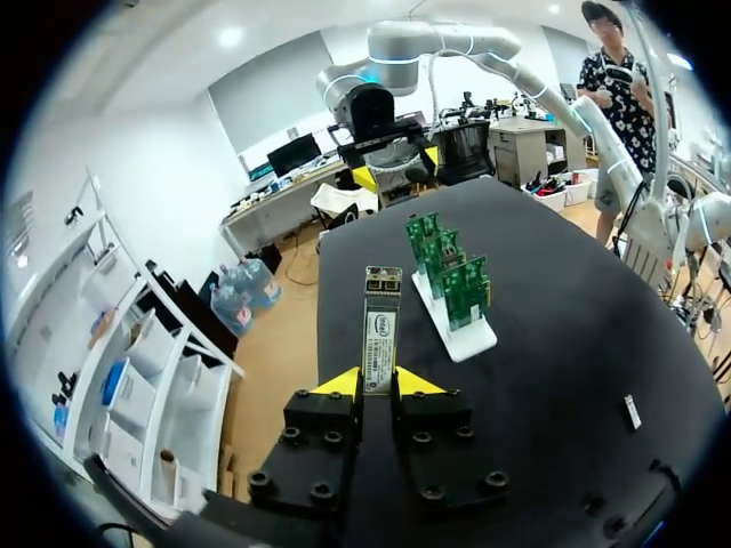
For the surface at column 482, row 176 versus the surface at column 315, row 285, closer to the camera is the surface at column 482, row 176.
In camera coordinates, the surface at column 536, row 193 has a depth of 5.2 feet.
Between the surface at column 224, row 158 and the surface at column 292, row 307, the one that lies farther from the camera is the surface at column 224, row 158.
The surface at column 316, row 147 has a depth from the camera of 8.5 feet.
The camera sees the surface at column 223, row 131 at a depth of 7.7 feet.
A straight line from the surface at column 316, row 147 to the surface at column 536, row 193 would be 8.1 feet long.
